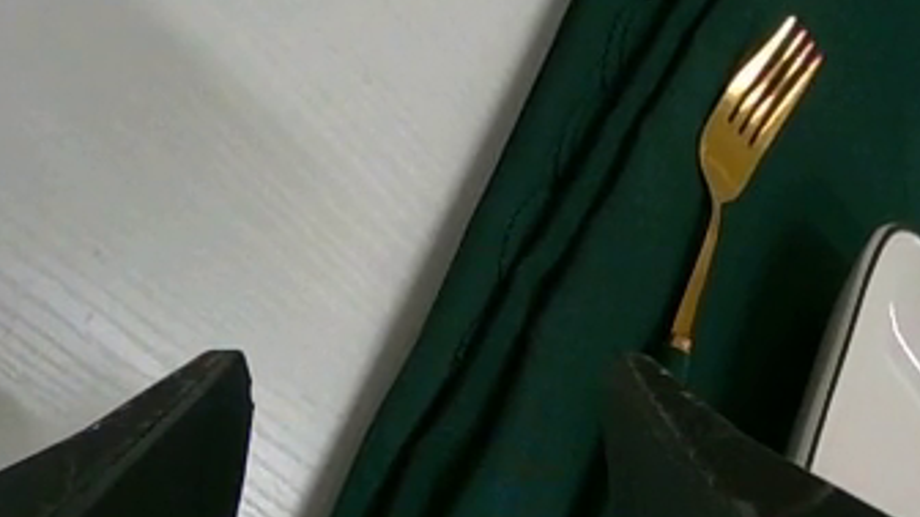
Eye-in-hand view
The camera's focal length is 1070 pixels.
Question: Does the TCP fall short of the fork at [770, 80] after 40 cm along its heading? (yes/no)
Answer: No.

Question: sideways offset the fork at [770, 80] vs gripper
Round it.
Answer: 9 cm right.

